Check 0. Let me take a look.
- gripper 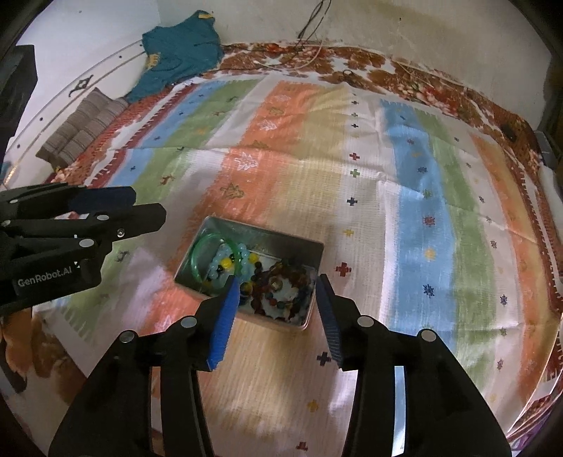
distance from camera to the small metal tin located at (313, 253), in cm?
23.3 cm.
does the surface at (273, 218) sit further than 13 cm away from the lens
Yes.
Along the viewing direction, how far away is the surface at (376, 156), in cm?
37.2 cm.
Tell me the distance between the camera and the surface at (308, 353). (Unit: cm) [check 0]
20.8 cm.
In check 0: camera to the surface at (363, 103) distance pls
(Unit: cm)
48.1 cm.
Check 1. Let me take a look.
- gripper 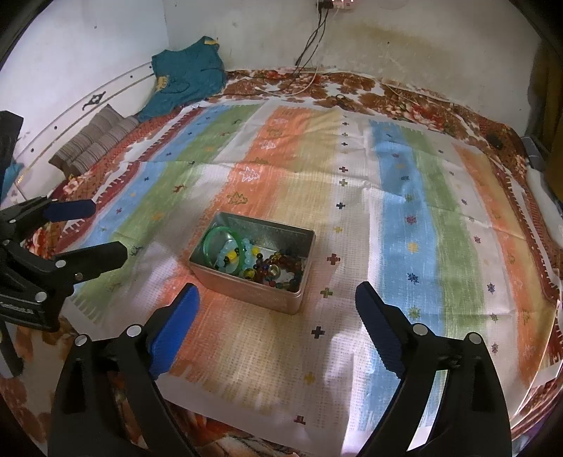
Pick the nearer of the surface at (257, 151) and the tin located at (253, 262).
The tin located at (253, 262).
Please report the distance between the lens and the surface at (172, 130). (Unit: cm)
62.2 cm.
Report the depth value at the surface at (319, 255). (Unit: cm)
32.1 cm.
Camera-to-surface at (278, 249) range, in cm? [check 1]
31.8 cm.
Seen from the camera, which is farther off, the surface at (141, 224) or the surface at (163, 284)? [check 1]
The surface at (141, 224).
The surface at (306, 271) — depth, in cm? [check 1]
23.9 cm.
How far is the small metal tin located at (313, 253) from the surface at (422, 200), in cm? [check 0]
23.9 cm.
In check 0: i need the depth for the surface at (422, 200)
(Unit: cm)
31.5 cm.
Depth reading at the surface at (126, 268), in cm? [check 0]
26.2 cm.
